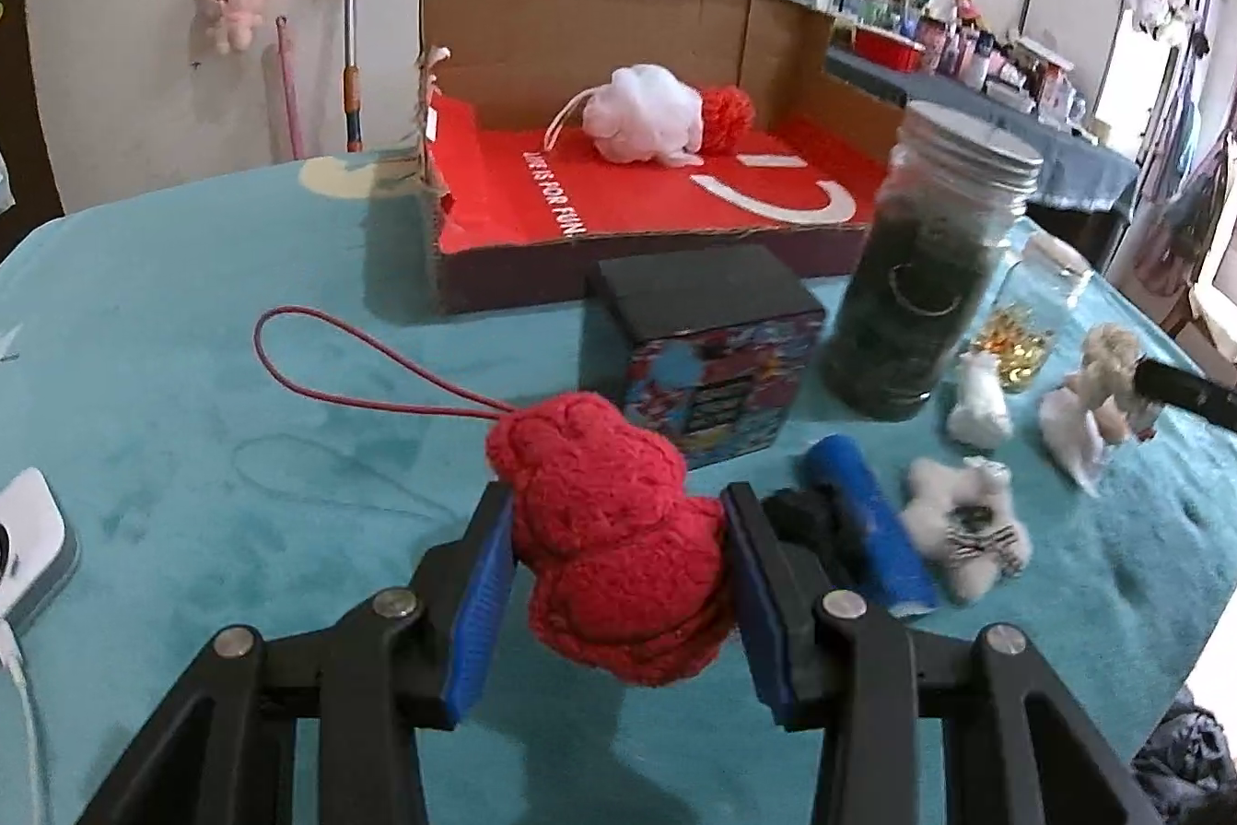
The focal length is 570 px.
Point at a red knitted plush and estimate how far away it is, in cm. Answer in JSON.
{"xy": [624, 558], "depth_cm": 9.7}
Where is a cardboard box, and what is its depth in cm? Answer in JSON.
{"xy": [521, 220], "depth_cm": 32.2}
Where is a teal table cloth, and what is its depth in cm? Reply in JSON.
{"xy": [214, 499], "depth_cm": 16.2}
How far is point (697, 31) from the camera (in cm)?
43.9
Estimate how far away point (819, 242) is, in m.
0.28
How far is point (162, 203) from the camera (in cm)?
34.1
